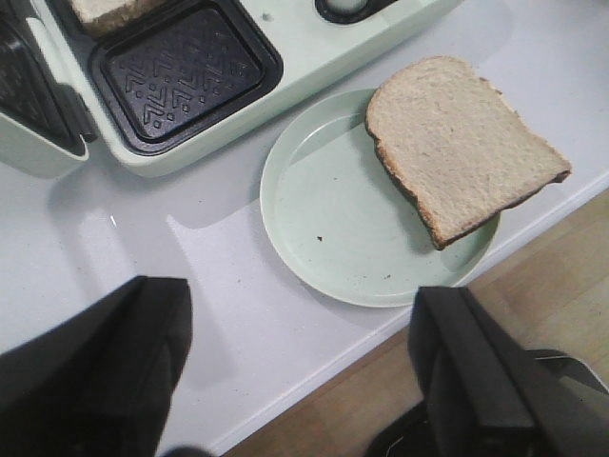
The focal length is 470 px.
The picture puts the spot at <80, 287> at a depth of 371 mm.
The depth of the spot at <510, 195> is 333 mm.
From the viewpoint of this photo, the spot at <392, 220> is 370 mm away.
The spot at <374, 146> sits 368 mm from the camera.
The depth of the spot at <225, 301> is 359 mm.
Relative to the camera, the spot at <475, 121> sits at a depth of 363 mm.
The vector from the spot at <233, 241> to the spot at <225, 301> has a length of 48 mm.
The spot at <233, 241> is at a depth of 376 mm.
